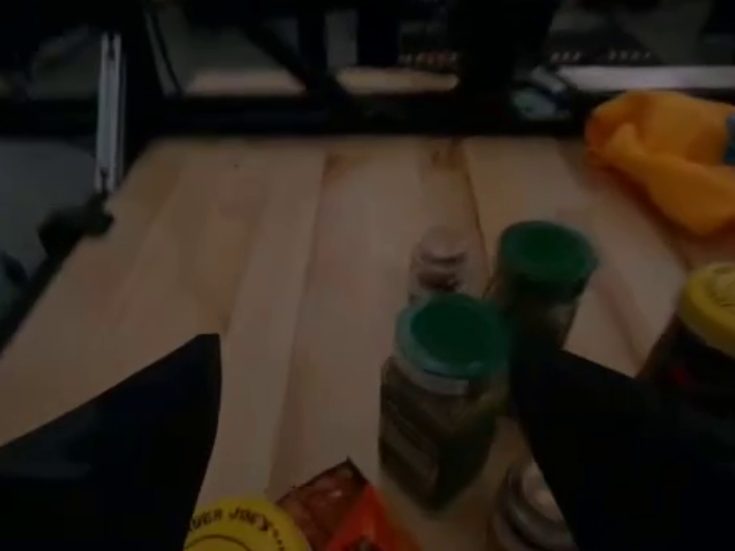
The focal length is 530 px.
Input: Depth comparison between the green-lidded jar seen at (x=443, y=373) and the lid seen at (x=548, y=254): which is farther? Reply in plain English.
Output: Measured from the camera, the farther of the green-lidded jar seen at (x=443, y=373) and the lid seen at (x=548, y=254) is the lid.
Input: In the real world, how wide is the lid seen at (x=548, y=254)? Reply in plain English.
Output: A gripper closing on the lid seen at (x=548, y=254) needs an opening of about 0.042 m.
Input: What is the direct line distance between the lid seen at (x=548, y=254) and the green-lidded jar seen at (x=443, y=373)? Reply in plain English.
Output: As the crow flies, the lid seen at (x=548, y=254) to the green-lidded jar seen at (x=443, y=373) is 0.082 m.
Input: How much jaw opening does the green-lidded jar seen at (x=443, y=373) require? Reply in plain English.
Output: The physical width of the green-lidded jar seen at (x=443, y=373) comes out to 0.049 m.
